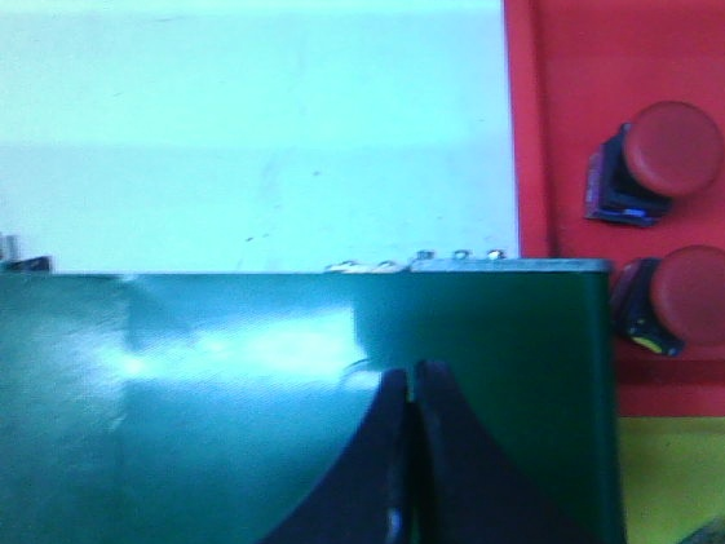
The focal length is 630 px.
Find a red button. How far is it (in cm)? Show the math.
Location: (673, 145)
Endpoints: (624, 149), (724, 149)
Size in pixels = 724 - 624 = 100 px
True size ≈ 3.7 cm
Depth = focal length * true size / size in pixels = 630 * 3.7 / 100 = 23.3 cm
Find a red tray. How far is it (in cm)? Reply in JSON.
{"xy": [622, 31], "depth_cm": 33.5}
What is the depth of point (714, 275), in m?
0.24
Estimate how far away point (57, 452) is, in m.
0.23
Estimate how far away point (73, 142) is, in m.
0.33
